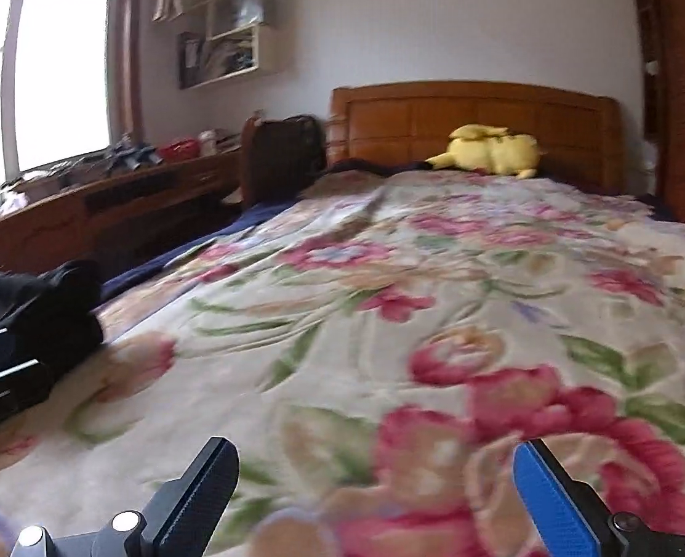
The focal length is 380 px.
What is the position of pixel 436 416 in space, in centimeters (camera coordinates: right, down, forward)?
(7.4, 10.8, 28.1)

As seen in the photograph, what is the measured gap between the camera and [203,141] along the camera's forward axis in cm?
173.7

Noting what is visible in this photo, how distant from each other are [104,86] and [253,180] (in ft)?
3.761

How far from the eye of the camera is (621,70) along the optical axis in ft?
4.070

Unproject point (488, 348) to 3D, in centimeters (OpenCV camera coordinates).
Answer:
(15.0, 6.9, 36.6)

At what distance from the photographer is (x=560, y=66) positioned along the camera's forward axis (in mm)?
1371

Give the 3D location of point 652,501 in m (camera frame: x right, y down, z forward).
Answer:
(0.208, 0.142, 0.157)

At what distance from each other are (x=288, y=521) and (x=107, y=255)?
1.316 meters

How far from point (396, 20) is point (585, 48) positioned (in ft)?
3.006

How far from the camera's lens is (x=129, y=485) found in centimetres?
22.0

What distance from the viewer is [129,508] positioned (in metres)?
0.201

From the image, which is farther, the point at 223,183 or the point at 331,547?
the point at 223,183

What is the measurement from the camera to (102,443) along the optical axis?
26.2cm

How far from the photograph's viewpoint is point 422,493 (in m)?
0.210

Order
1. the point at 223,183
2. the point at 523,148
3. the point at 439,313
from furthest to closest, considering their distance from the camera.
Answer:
1. the point at 223,183
2. the point at 523,148
3. the point at 439,313

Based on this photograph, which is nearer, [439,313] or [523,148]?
[439,313]

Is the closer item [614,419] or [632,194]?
[614,419]

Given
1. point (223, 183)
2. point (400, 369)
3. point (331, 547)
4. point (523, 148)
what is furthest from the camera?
point (223, 183)

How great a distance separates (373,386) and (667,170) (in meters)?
1.502

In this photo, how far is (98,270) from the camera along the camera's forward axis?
0.443m

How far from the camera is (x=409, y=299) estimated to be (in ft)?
1.584

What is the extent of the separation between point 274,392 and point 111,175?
148.1 cm

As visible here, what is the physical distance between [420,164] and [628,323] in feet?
3.948
